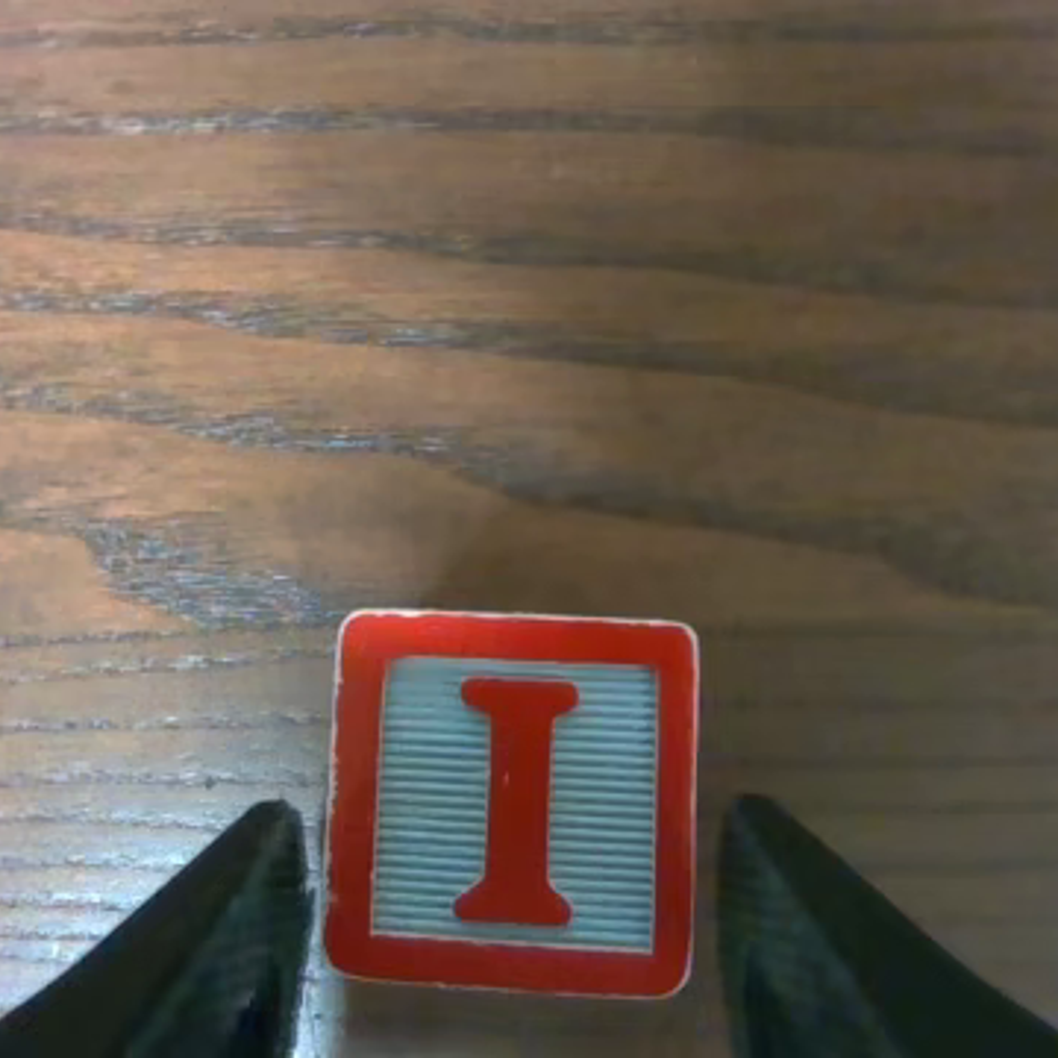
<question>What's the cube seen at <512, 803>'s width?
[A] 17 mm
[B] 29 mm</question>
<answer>[B]</answer>
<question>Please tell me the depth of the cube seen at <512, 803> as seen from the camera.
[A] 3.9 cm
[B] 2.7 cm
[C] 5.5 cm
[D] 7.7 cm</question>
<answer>[D]</answer>
